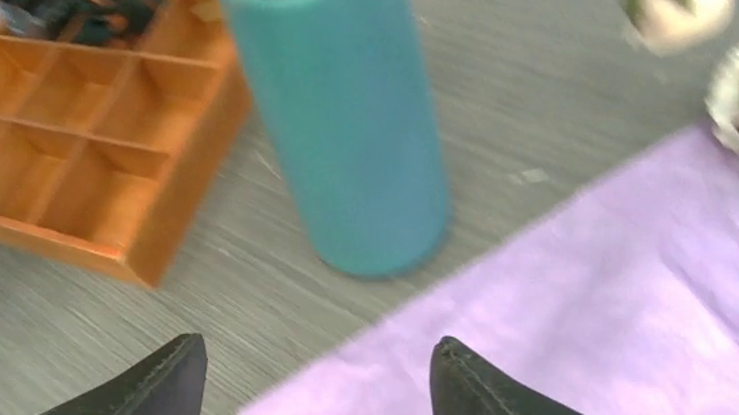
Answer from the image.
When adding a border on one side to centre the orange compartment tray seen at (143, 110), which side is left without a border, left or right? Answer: right
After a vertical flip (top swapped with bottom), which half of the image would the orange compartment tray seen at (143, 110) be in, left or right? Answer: left
